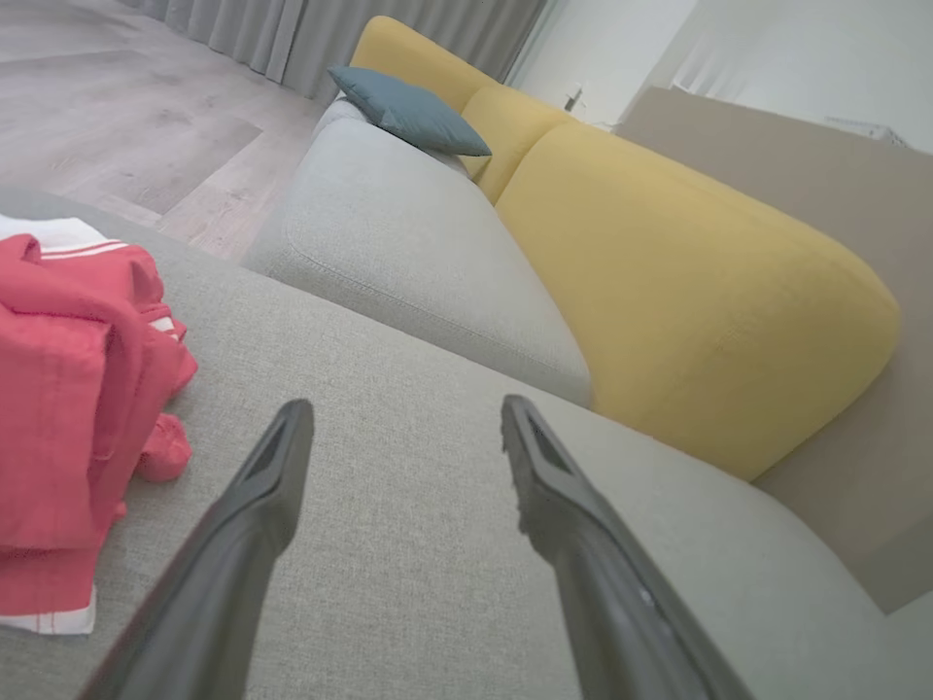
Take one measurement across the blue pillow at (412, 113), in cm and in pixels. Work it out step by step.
Real span ≈ 65.4 cm
Endpoints: (329, 68), (489, 155)
Span in the image = √((489 - 329)² + (155 - 68)²) = 182 px
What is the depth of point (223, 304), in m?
0.370
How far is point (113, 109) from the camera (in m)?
1.520
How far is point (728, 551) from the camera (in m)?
0.431
